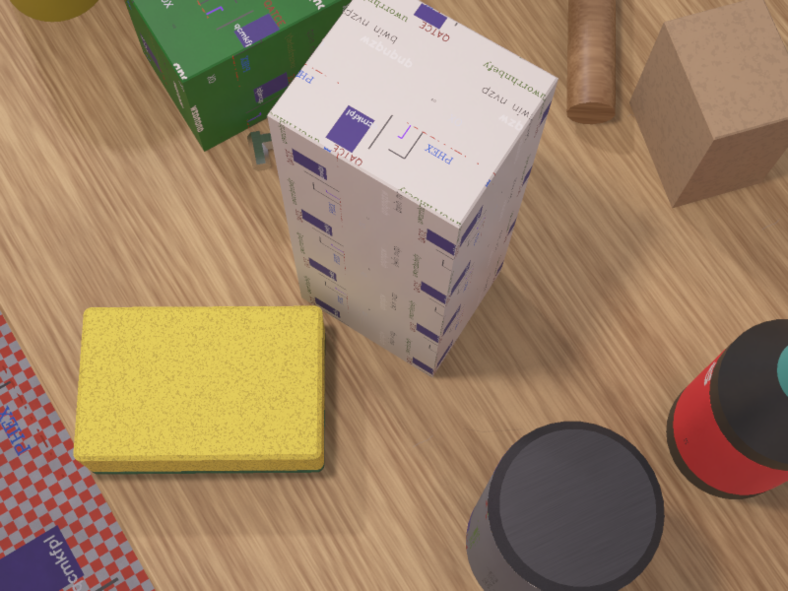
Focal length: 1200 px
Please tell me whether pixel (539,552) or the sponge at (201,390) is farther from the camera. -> The sponge at (201,390).
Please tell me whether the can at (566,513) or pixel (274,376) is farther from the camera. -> Pixel (274,376).
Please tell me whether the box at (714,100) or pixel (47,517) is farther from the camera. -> Pixel (47,517).
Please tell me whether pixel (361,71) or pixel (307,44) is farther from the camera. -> Pixel (307,44).
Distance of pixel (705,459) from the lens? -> Approx. 53.2 cm.
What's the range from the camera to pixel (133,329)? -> Approx. 55.2 cm.
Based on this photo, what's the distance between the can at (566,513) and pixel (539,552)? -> Approx. 1.8 cm.
